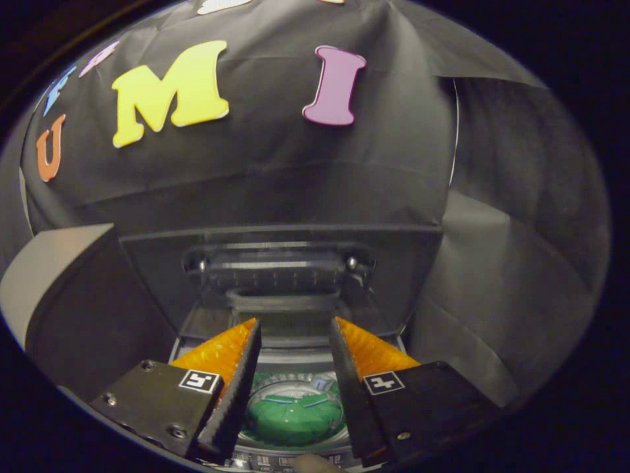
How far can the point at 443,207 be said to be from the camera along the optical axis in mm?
537

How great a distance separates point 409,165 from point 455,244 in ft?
0.947

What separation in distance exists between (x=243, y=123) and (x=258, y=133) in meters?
0.052

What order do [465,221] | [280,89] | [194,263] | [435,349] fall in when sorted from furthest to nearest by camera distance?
[435,349] → [465,221] → [280,89] → [194,263]

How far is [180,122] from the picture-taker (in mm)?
365

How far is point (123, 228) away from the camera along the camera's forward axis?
49.5 cm

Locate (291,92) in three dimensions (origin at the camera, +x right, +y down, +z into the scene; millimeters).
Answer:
(-51, -409, 400)

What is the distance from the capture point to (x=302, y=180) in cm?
57.3

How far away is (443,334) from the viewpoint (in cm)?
53.7

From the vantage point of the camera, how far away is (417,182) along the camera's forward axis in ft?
1.740

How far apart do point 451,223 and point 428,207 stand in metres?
0.086

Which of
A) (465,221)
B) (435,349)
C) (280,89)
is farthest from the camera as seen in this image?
(435,349)

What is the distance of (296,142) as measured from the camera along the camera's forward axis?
0.497 m

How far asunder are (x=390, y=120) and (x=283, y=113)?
0.943 feet

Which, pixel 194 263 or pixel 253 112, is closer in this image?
pixel 194 263

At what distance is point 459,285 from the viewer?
500mm

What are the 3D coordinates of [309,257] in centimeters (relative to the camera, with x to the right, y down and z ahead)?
(-0.5, 2.4, 20.6)

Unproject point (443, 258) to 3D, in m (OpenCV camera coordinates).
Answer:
(0.394, 0.075, 0.557)

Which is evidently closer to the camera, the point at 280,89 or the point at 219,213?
the point at 280,89

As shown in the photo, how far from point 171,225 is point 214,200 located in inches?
7.04

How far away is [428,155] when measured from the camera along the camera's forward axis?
482mm

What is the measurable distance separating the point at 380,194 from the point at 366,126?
0.764 ft

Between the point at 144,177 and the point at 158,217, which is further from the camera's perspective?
the point at 158,217
